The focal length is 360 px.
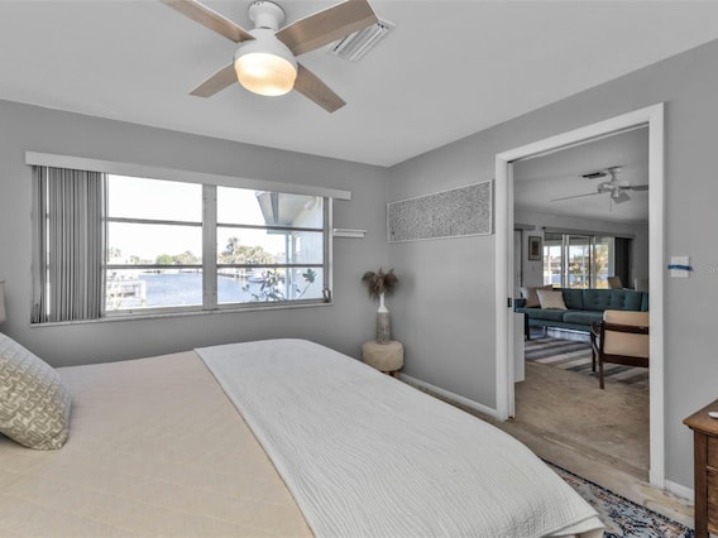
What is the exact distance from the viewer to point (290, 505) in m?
0.93

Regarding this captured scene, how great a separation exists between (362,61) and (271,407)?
6.34 feet

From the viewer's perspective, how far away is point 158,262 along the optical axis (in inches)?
120

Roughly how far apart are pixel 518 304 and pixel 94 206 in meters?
7.03

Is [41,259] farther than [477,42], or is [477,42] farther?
[41,259]

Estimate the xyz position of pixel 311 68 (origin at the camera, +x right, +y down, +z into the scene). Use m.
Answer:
(-0.29, -1.21, 2.14)

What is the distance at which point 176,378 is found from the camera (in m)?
1.96

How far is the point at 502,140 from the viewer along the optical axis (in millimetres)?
3035

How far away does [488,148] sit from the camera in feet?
10.4

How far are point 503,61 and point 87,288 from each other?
3305 millimetres

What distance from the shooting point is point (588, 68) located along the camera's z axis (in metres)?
2.22

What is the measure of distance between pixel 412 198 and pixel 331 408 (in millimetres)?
2853

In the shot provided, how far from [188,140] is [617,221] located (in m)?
9.13

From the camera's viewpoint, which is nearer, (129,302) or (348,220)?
(129,302)

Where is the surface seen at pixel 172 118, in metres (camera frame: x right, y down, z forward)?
(-1.50, -1.21, 2.80)

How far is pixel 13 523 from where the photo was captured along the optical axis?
0.83 meters

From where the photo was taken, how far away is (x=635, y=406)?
11.5ft

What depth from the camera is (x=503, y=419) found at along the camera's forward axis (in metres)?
3.06

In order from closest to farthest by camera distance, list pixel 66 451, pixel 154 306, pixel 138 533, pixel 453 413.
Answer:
pixel 138 533, pixel 66 451, pixel 453 413, pixel 154 306

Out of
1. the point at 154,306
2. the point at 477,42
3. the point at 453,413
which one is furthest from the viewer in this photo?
the point at 154,306

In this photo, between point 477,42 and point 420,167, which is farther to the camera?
point 420,167

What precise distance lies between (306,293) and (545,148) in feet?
8.35

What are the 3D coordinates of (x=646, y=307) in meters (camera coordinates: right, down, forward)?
(5.08, 0.68, 6.51)
